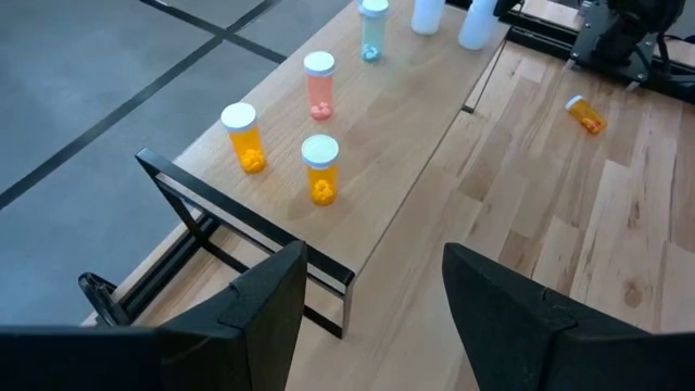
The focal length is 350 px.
### Suppose the picture is mirrored left-to-right. Is the white bottle seen at (x=426, y=23) then to the left or right of the white cap seen at (x=319, y=146)?
1) right
2) left
2) left

### To push the pink bottle seen at (x=319, y=61) away from the white bottle seen at (x=426, y=23), should I put my hand on the left or right side of the pink bottle seen at (x=319, y=61), as seen from the camera?
1) right
2) left
1) right

### If the arm drove the camera straight at either of the white bottle seen at (x=426, y=23) or the white cap seen at (x=319, y=146) at the same speed, which would leave less time to stop before impact?
1) the white bottle
2) the white cap
2) the white cap

